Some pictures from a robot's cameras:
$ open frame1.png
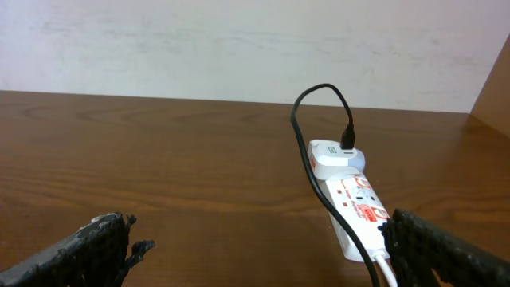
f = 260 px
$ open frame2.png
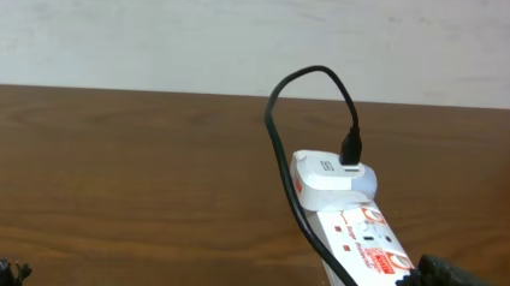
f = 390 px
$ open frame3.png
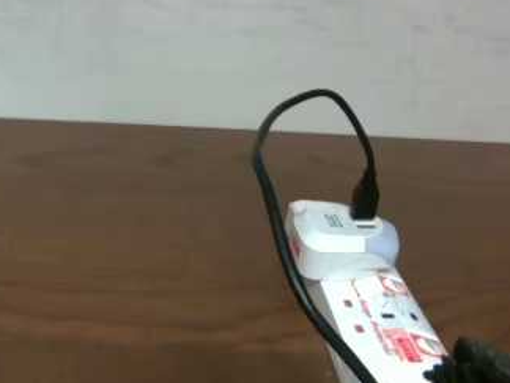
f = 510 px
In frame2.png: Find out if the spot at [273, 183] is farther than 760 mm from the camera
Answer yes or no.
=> no
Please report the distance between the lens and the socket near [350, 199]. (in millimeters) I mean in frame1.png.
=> Approximately 312 mm.
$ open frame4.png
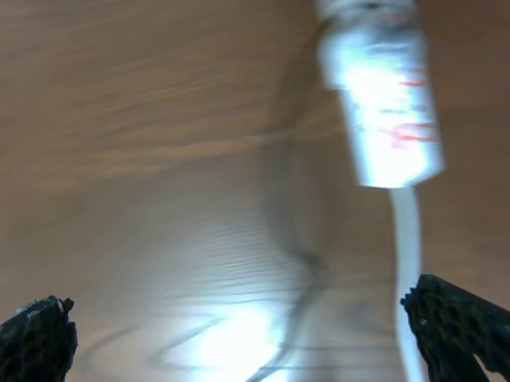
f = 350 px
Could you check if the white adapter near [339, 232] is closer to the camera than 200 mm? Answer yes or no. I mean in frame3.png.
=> no
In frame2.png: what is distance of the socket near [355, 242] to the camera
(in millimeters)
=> The camera is 320 mm from the socket near [355, 242].
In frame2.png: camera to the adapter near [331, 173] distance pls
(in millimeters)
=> About 345 mm.
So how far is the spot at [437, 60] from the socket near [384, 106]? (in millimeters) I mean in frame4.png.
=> approx 80 mm
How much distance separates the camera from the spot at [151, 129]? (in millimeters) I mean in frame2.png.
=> It's roughly 494 mm from the lens.
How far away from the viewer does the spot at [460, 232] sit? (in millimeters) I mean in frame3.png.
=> 489 mm or so.
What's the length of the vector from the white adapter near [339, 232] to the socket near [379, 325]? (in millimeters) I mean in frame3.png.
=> The distance is about 63 mm.
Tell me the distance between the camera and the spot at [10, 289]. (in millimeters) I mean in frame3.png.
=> Maybe 330 mm.
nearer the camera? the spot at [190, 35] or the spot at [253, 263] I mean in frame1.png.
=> It's the spot at [253, 263].
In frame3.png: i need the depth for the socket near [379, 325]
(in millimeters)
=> Close to 321 mm.
